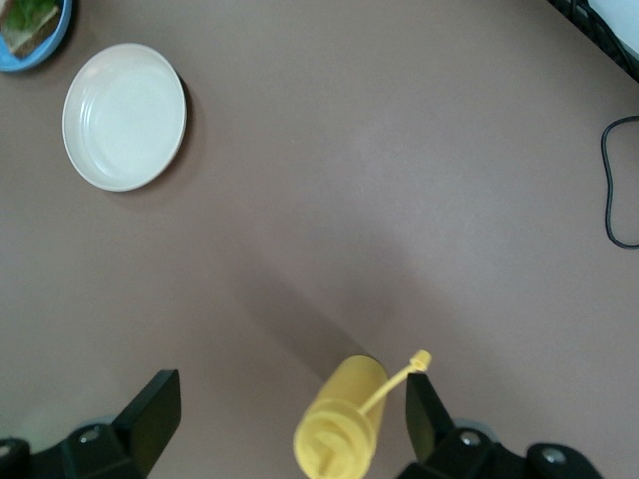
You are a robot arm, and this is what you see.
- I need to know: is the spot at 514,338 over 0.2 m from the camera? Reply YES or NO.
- YES.
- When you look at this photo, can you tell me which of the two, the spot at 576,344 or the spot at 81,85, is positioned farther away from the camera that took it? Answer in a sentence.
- The spot at 81,85 is farther.
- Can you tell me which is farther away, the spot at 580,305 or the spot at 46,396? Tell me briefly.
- Probably the spot at 46,396.
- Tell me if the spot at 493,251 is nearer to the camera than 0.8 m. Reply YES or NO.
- YES.
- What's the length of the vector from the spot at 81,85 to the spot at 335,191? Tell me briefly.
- Best guess: 0.401 m.
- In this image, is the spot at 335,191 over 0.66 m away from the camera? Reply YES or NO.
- NO.
